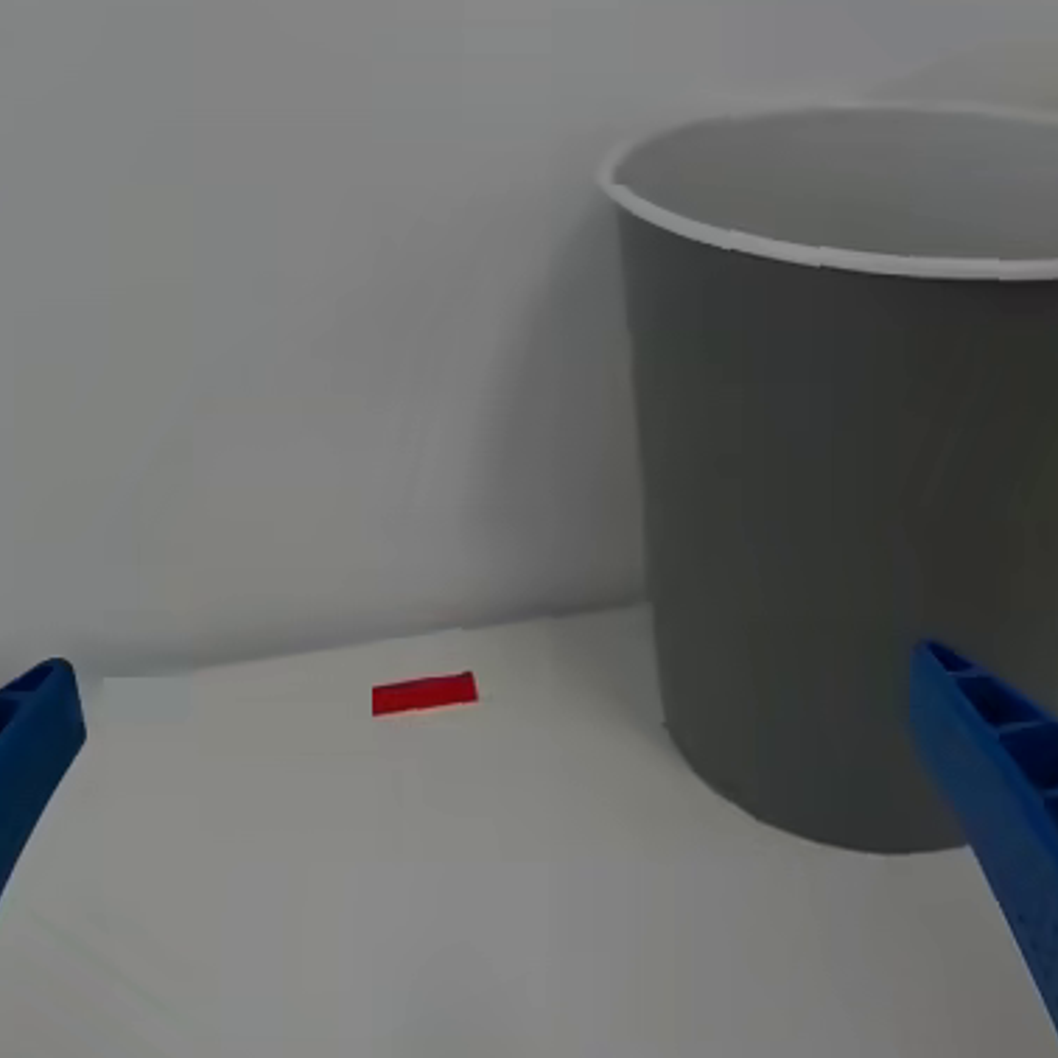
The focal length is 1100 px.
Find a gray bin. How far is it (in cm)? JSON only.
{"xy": [885, 485], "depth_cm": 31.7}
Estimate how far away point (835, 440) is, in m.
0.316
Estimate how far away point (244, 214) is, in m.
0.427
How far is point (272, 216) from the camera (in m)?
0.429
